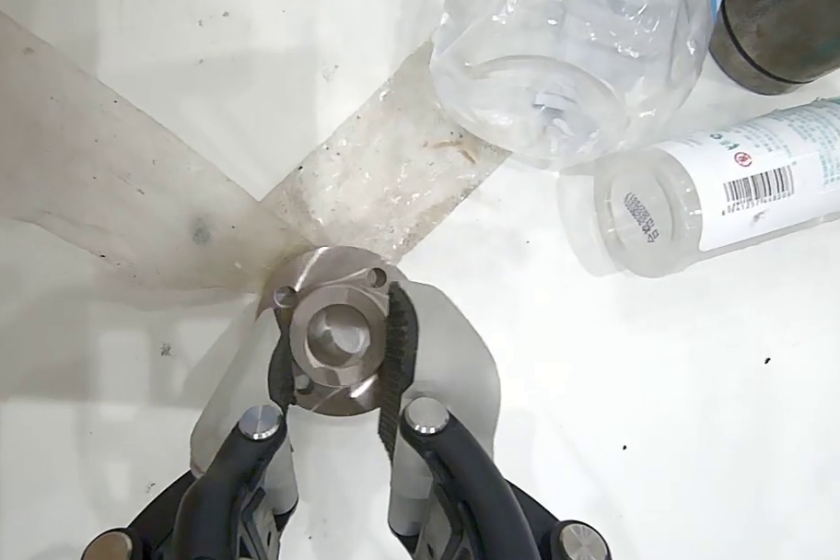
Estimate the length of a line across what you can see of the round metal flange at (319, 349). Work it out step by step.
Physical size ~ 4.4 cm
Endpoints: (309, 409), (339, 246)
Size in the image = sqrt((339 - 309)**2 + (409 - 246)**2) = 166 px
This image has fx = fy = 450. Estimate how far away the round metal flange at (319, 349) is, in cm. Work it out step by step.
Distance from the camera = focal length * physical size / size in the image = 450 * 4.4 / 166 = 11.9 cm
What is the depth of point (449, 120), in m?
0.150
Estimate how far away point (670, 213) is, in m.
0.122
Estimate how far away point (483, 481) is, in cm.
7.2
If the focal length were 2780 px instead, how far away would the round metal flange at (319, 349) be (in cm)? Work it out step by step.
Distance from the camera = focal length * physical size / size in the image = 2780 * 4.4 / 166 = 73.7 cm
